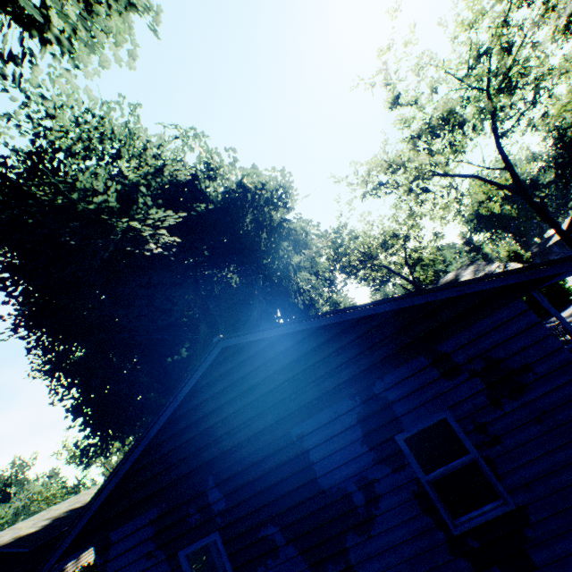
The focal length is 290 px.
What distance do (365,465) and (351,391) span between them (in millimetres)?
1251

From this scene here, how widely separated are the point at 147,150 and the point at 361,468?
16.8 metres

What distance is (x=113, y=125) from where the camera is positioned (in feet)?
49.6

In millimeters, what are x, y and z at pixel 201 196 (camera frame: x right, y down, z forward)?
(-5616, -5972, 19016)

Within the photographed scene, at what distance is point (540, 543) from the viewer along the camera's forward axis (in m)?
4.24

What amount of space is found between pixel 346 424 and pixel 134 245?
14.9 metres

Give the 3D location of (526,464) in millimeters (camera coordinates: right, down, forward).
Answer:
(3760, 2784, 4465)

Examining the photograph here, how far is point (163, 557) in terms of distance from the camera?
5.90 m

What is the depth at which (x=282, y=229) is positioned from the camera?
63.6 feet

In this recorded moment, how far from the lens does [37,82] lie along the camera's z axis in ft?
20.3

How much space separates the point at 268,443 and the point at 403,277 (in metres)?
37.5

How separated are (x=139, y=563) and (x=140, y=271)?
15.0 metres

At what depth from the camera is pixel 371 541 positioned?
488cm

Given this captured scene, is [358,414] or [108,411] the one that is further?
[108,411]

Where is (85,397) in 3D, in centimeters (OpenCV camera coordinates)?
(-1439, 798, 2052)

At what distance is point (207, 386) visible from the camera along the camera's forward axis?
6371 mm

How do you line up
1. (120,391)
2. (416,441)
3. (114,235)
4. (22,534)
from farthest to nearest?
(22,534), (120,391), (416,441), (114,235)

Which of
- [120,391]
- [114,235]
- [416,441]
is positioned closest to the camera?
[114,235]

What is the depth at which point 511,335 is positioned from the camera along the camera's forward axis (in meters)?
4.86

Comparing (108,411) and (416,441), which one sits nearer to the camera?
(416,441)

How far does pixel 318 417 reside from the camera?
5.53 m

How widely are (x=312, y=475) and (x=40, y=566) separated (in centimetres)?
619

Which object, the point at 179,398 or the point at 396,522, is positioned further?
the point at 179,398
